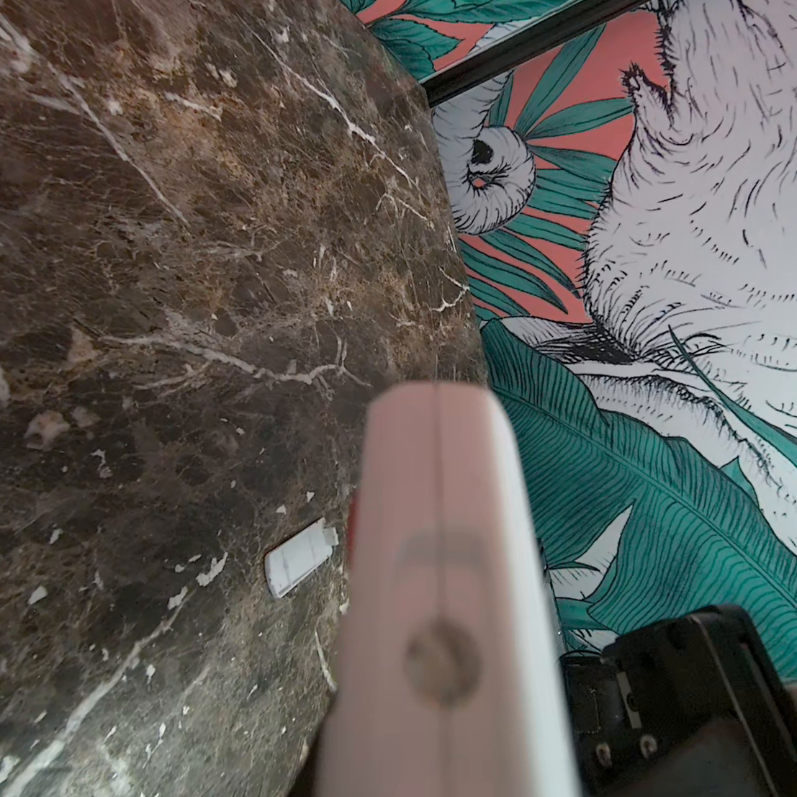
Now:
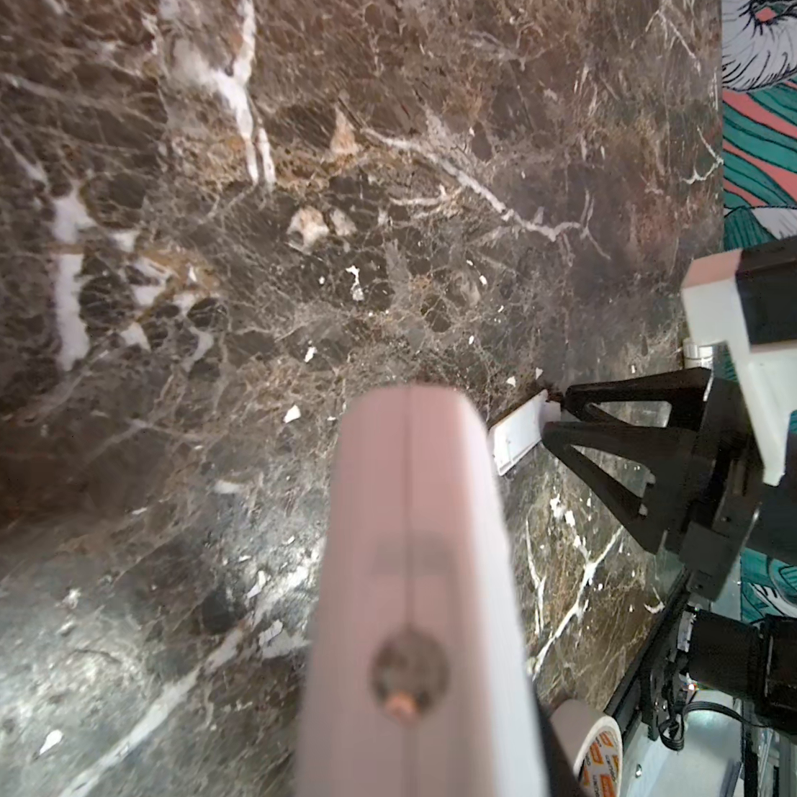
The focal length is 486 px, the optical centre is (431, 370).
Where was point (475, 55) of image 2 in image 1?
[211, 259]
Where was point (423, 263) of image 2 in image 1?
[174, 430]
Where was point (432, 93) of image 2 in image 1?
[170, 295]
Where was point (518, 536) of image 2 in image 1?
[307, 648]
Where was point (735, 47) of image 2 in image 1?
[464, 204]
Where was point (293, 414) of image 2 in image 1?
[38, 594]
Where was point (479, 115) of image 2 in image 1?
[221, 302]
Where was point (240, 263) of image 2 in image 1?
out of view
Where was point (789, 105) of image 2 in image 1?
[507, 244]
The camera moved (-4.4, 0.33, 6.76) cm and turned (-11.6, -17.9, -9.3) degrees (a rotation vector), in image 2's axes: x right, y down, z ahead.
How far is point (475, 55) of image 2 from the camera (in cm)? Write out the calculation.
Match in image 1: (211, 259)
Lens distortion: small, but non-square pixels can throw off triangulation
Depth by eye ≈ 23.0 cm
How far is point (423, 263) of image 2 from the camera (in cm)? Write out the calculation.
Match in image 1: (174, 430)
Lens distortion: small
With the camera's turn undone = (174, 430) rotated by (11.6, 17.9, 9.3) degrees = (347, 303)
Shift in x = 347 − 423 = -76 px
Pixels from centre = 347 − 431 = -84 px
Depth = (focal length × move right − pixels from centre × move ahead) / shift = (486 × (-4.4) − (-84) × 6.76) / (-76) = (-2138.4 − (-567.84)) / (-76) = -1570.56 / (-76) = 20.7 cm
